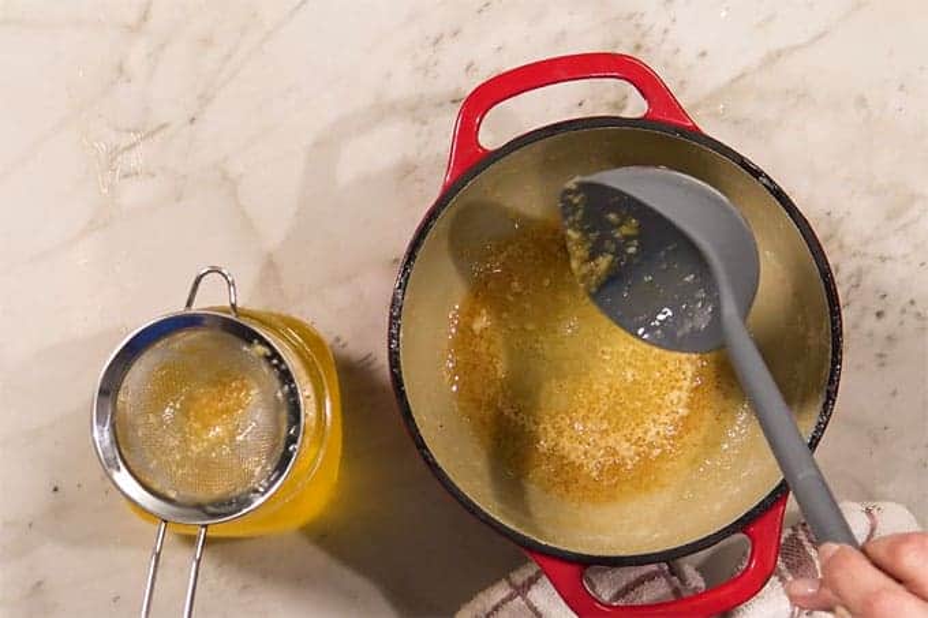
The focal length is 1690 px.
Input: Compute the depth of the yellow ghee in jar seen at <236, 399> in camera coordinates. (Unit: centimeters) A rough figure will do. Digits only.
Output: 80
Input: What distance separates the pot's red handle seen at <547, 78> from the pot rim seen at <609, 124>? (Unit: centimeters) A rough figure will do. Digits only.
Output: 4
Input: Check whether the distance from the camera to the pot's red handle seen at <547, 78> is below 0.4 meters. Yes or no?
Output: no
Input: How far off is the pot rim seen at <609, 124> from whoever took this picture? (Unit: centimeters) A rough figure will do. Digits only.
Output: 78
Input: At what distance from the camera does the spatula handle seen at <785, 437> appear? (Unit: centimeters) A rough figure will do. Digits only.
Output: 70
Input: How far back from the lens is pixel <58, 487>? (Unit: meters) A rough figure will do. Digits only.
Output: 0.87
